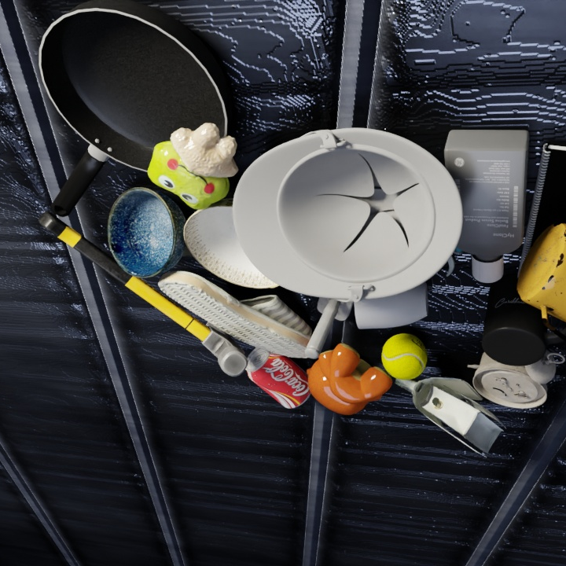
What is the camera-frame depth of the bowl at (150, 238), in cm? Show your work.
Opposite edges: (145, 187), (145, 278)
Real span parallel to the image plane ≈ 11.8 cm
Apparent span = 278 - 187 = 91 px
Focal length ≈ 720 px
Depth = focal length * real span / apparent span = 720 * 11.8 / 91 = 93.4 cm
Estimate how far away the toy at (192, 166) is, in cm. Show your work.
Opposite edges: (147, 168), (238, 168)
Real span parallel to the image plane ≈ 9.9 cm
Apparent span = 238 - 147 = 91 px
Depth = focal length * real span / apparent span = 720 * 9.9 / 91 = 78.3 cm
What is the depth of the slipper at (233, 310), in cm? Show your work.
Opposite edges: (163, 278), (306, 356)
Real span parallel to the image plane ≈ 22.7 cm
Apparent span = sqrt((306 - 163)^2 + (356 - 278)^2) = 163 px
Depth = focal length * real span / apparent span = 720 * 22.7 / 163 = 100.3 cm
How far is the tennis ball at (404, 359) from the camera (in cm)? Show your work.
Opposite edges: (404, 332), (404, 379)
Real span parallel to the image plane ≈ 6.7 cm
Apparent span = 379 - 332 = 47 px
Depth = focal length * real span / apparent span = 720 * 6.7 / 47 = 102.6 cm
